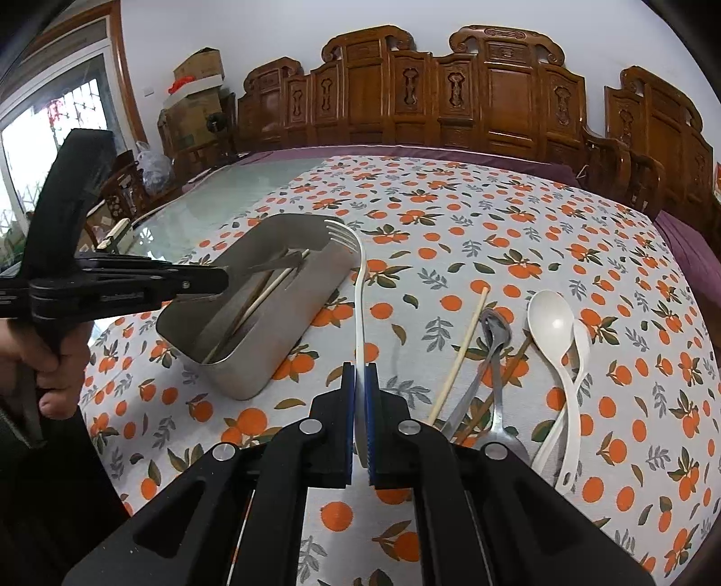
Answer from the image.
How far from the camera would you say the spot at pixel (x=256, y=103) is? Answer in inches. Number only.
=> 56.7
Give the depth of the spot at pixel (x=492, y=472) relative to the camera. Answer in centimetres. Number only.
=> 5.6
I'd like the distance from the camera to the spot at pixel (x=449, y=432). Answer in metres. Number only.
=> 0.171
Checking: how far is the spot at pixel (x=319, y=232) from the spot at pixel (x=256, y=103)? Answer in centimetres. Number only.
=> 182.8
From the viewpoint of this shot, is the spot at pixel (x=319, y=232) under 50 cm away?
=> Yes
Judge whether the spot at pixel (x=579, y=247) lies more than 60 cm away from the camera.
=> No
